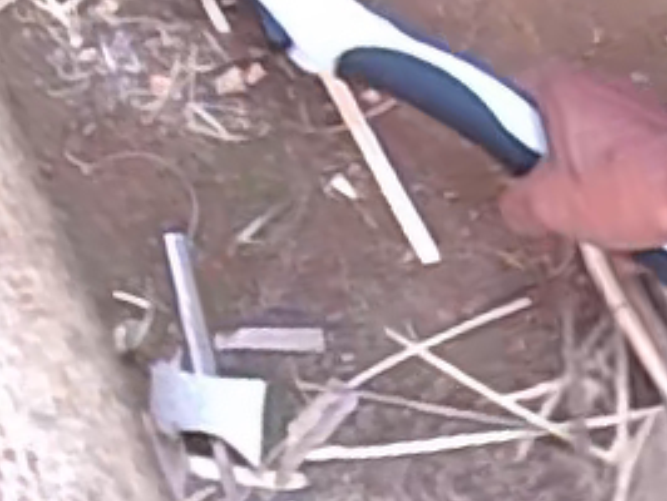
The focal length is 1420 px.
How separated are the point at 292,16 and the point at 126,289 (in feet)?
0.50

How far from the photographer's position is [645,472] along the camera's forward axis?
634 mm

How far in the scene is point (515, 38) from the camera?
0.72m

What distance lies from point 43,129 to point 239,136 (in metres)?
0.10

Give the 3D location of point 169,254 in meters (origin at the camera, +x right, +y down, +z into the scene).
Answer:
(-0.079, 0.002, 0.682)

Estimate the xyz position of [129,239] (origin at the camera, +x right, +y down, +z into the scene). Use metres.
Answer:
(-0.099, -0.006, 0.689)

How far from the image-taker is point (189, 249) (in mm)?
687

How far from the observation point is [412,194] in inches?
27.60

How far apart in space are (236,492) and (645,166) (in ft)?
0.80

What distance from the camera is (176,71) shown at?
723 mm

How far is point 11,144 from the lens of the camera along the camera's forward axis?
481 mm

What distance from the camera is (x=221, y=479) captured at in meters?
0.65

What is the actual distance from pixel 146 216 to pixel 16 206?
22.7 cm

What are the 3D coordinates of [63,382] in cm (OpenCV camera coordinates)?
(-8.4, 4.1, 44.3)

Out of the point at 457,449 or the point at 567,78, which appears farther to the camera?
the point at 457,449

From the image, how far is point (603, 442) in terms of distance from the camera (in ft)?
2.13

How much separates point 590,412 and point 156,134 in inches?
9.91

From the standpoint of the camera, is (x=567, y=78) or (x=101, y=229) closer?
(x=567, y=78)

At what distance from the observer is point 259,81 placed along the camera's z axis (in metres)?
0.71

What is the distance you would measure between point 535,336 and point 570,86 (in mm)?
136
